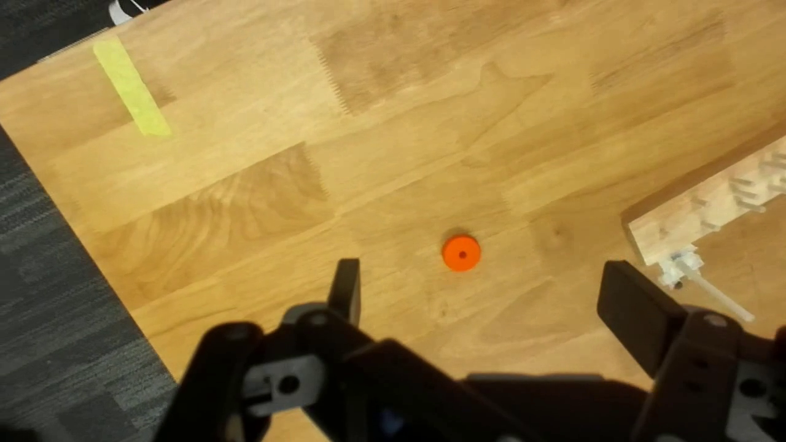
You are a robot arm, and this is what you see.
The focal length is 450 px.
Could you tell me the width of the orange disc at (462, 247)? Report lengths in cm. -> I'd put it at 3.7cm.
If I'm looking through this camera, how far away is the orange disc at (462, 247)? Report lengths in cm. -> Somewhere near 43.8cm.
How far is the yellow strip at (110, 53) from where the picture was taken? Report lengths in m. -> The camera is 0.382m from the yellow strip at (110, 53).
